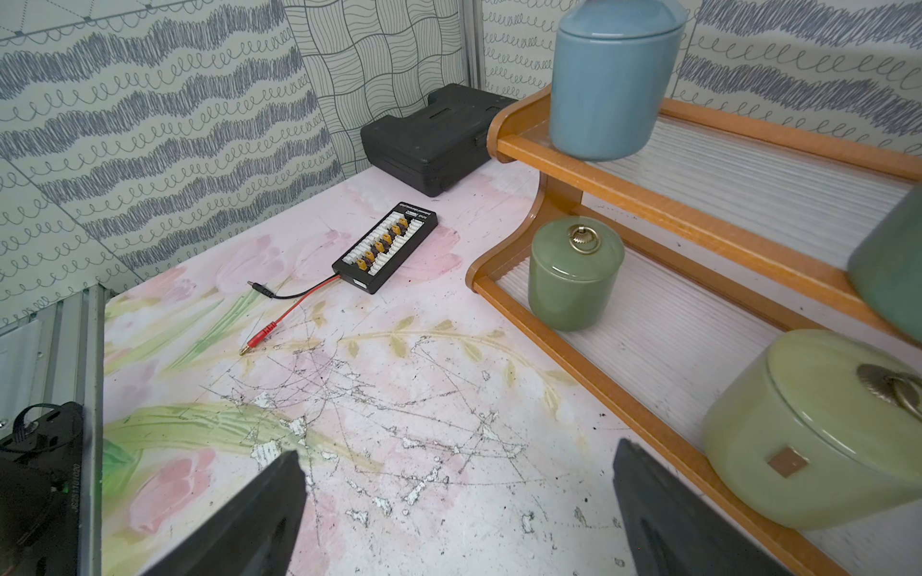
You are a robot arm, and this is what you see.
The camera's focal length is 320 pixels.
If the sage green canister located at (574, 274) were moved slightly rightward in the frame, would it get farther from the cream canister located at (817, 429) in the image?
No.
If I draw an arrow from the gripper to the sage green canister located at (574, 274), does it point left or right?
Right.
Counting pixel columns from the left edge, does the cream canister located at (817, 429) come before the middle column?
No.
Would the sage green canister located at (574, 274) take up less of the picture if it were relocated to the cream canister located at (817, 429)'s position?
No.
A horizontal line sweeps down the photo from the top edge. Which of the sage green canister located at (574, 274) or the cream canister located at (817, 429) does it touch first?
The sage green canister.
